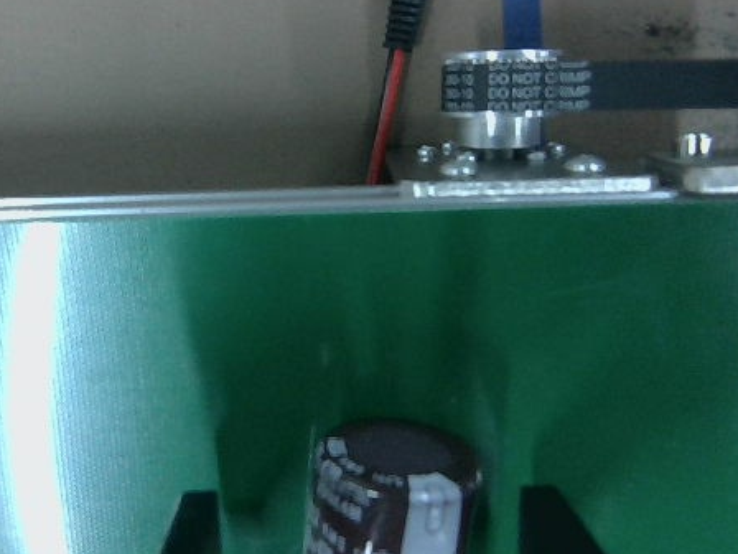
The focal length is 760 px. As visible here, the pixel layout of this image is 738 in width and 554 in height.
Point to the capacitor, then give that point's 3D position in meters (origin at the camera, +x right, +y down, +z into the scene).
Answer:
(392,543), at (0.004, 0.046, 0.135)

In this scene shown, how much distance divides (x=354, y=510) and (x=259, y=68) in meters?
0.119

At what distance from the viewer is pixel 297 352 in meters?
0.151

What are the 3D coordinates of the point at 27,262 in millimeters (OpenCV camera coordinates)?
(-67, -3, 144)

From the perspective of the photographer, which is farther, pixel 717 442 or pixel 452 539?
pixel 717 442

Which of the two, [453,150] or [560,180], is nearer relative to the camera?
[560,180]

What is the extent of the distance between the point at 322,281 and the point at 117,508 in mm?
65

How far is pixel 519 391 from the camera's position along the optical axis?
156 mm

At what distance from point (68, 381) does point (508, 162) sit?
102 millimetres

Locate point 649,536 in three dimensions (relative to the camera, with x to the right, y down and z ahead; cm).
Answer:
(5.8, 5.4, 16.5)

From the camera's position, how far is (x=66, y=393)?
0.151 m

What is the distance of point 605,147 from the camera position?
20.9 cm

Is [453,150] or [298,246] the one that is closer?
[298,246]

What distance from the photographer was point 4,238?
0.469 ft

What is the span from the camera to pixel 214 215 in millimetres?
142

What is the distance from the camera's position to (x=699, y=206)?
0.146 meters

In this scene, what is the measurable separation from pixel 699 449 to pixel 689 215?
4.9 cm

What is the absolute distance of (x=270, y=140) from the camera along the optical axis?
205 mm
